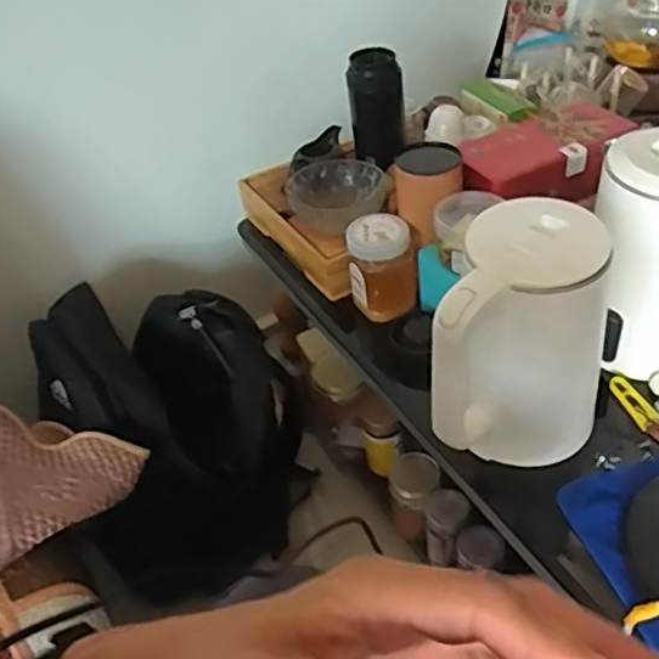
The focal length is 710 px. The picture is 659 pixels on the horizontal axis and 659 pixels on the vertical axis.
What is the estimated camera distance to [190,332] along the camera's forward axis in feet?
3.009

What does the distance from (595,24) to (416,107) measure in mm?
565

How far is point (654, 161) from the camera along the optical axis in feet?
1.995

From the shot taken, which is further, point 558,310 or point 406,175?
point 406,175

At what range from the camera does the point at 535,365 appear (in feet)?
1.885

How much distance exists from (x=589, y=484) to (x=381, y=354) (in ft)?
0.935

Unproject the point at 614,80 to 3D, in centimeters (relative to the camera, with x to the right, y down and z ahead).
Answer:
(41.1, -35.8, 96.8)

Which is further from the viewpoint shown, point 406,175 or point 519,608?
point 406,175

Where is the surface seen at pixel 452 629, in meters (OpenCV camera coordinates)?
(0.039, 0.092, 0.217)

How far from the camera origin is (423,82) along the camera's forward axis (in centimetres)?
121.4

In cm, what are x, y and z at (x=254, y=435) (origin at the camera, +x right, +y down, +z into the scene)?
(-8.6, 12.9, 88.8)

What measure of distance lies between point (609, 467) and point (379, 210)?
37.9cm

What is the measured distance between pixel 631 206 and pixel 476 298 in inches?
8.57

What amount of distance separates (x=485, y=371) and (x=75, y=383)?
1.830ft

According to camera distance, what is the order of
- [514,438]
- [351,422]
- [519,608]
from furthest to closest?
1. [351,422]
2. [514,438]
3. [519,608]

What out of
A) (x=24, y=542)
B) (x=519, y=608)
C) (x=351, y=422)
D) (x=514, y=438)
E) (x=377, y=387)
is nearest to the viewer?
(x=519, y=608)

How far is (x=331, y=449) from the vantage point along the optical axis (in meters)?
1.044

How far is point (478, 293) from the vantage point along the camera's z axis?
517 mm

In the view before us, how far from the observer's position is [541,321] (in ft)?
1.791

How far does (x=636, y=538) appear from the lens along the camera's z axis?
0.556 metres

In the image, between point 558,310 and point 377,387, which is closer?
point 558,310

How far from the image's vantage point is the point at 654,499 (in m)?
0.574

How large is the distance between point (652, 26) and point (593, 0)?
349 millimetres
